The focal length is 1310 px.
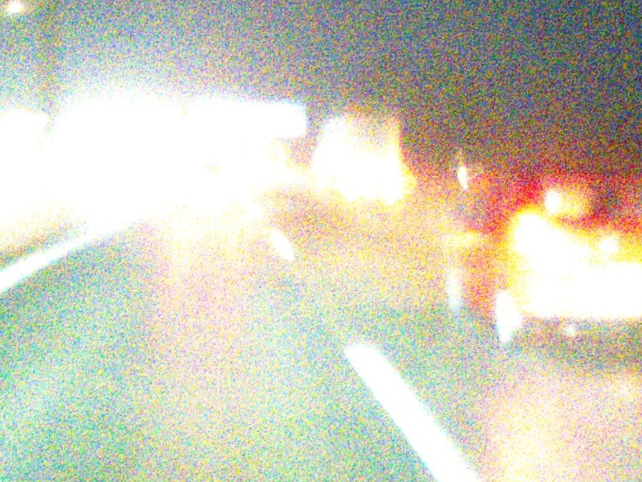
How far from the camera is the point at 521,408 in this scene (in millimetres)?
8683

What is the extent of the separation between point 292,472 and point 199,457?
26.4 inches

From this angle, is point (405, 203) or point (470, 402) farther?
point (405, 203)

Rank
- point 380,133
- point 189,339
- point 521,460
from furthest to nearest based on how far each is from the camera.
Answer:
1. point 380,133
2. point 189,339
3. point 521,460

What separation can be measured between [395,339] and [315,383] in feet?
7.85

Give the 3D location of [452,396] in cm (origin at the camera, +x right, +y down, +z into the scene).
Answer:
(85, 97, 881)

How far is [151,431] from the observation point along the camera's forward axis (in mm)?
7637

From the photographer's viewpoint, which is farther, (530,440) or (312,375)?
(312,375)

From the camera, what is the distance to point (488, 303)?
1223 centimetres

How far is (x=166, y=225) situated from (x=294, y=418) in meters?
26.3

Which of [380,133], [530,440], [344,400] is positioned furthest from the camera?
[380,133]

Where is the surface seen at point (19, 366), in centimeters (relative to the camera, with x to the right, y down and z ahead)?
(-225, 90, 978)

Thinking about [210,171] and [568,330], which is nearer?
[568,330]

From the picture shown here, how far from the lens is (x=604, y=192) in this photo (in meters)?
9.82

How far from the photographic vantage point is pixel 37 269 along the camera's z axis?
61.9 ft

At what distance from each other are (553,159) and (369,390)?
214 cm

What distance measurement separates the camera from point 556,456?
731cm

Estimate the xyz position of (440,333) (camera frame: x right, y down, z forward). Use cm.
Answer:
(110, 81, 1240)

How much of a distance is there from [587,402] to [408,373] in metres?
1.22

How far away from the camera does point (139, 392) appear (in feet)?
29.1

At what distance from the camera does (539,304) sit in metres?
10.1

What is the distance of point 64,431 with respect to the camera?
25.0ft

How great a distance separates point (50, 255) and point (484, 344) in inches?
446
